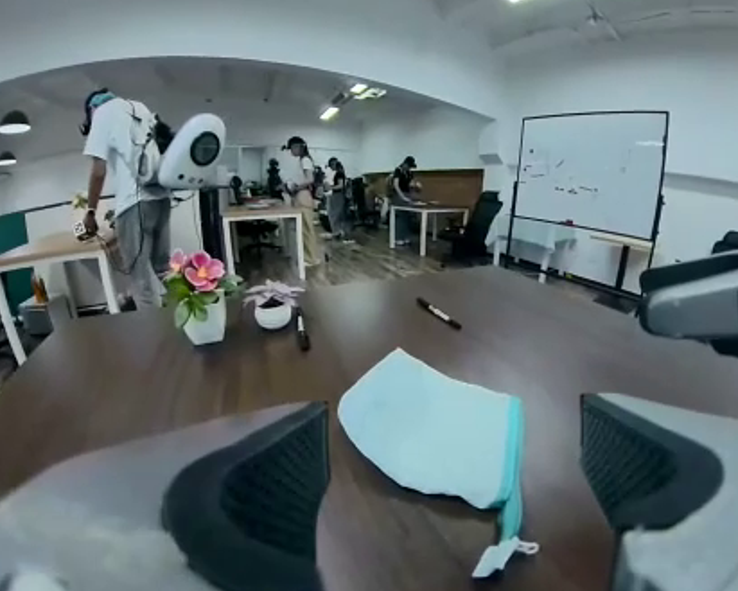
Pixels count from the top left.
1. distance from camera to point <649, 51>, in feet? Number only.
3.3
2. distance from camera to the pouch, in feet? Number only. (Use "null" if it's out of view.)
0.8
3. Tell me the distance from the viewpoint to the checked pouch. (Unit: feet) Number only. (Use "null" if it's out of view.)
null
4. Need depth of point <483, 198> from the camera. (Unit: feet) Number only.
10.3
